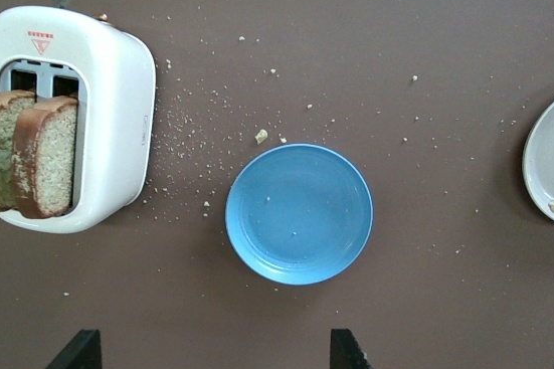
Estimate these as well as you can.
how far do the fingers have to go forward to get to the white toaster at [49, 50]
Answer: 21.1 cm
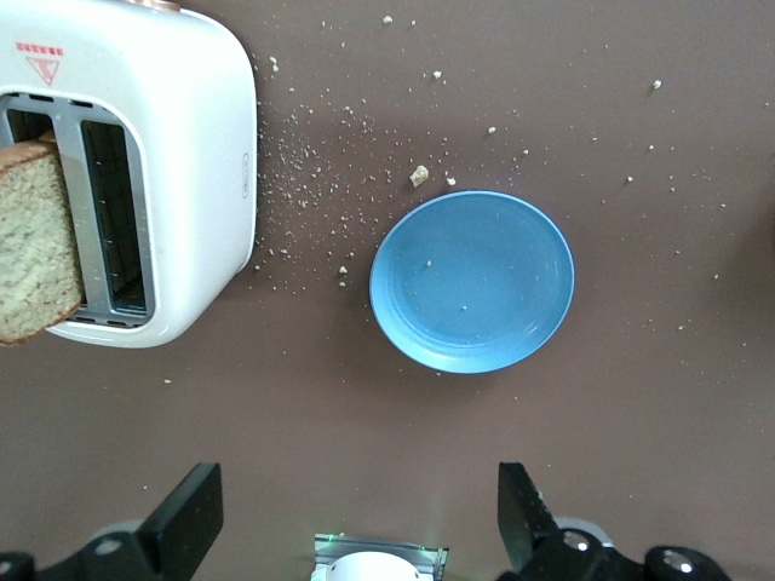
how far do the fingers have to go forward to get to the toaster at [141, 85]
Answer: 10.7 cm
